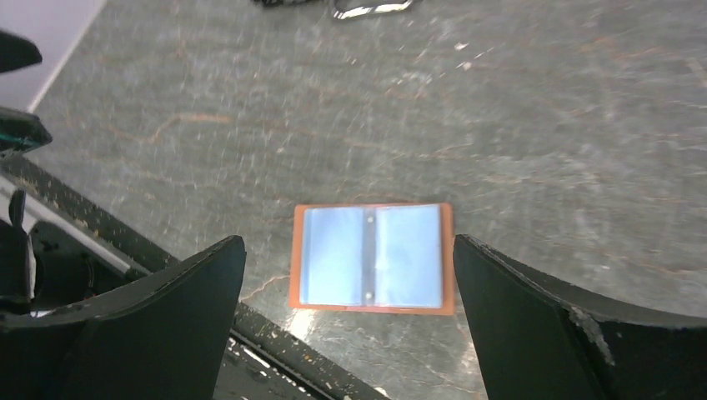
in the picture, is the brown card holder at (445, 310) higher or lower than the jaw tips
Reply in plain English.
In the picture, the brown card holder at (445, 310) appears lower than the jaw tips.
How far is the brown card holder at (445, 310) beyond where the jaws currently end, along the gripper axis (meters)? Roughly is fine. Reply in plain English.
Moving straight along its axis, the tool tip reaches the level of the brown card holder at (445, 310) after 0.05 meters.
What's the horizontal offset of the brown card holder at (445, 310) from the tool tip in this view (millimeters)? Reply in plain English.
The TCP must translate sideways to align with the brown card holder at (445, 310), by 86 millimeters to the right.
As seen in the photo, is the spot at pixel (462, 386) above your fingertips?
No.
